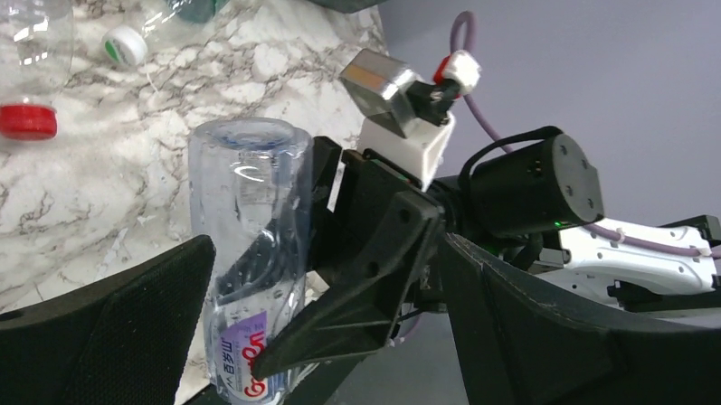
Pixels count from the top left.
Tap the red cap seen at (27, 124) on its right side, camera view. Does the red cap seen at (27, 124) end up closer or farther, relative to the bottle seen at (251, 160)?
farther
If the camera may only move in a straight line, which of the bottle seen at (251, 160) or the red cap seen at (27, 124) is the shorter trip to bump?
the bottle
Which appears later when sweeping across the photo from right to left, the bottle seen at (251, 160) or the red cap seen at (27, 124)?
the red cap
